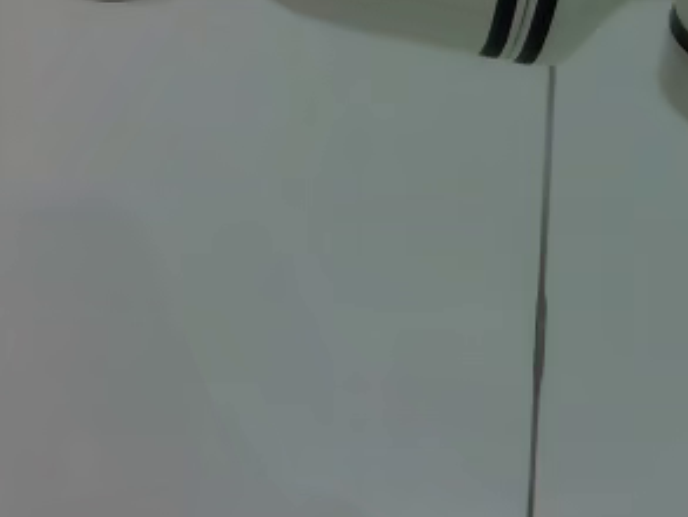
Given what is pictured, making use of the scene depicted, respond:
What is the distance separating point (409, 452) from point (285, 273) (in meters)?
0.113

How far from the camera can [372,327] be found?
73.2cm

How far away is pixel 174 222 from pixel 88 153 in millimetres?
53

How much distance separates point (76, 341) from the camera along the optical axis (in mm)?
729

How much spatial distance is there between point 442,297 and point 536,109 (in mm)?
108

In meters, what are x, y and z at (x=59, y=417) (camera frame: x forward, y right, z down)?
(0.731, -0.141, 0.079)

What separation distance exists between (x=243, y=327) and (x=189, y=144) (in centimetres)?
9.6

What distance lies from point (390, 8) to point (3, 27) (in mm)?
358

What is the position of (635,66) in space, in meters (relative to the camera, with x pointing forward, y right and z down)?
(0.727, 0.150, -0.099)

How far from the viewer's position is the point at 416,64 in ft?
2.375

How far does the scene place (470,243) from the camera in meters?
0.730

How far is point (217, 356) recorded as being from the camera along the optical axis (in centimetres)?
73.2

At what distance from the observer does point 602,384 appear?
0.736 meters

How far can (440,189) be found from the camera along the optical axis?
72.8 cm

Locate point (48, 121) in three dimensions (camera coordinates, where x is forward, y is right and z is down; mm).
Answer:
(723, -144, -67)

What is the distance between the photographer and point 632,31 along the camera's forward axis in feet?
2.380

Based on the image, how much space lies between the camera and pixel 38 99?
72.3 cm

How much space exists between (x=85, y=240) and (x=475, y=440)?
0.221 metres
